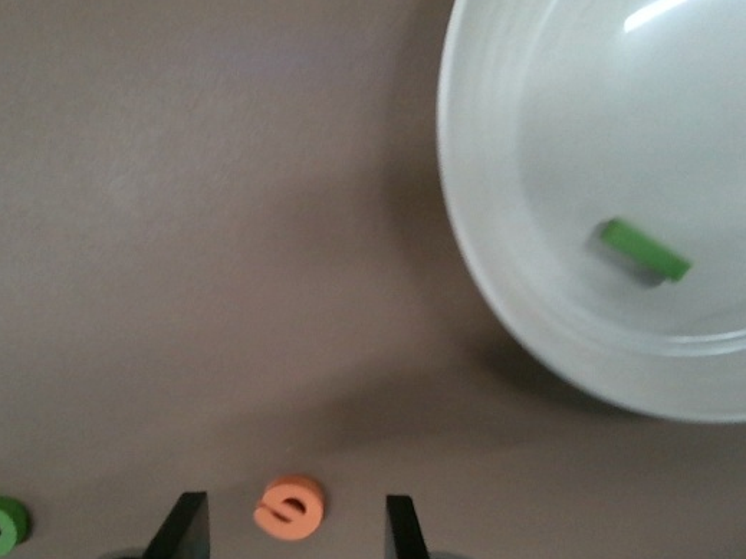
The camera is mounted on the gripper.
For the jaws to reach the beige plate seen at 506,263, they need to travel 66 millimeters to the right, 76 millimeters up and 23 millimeters forward.
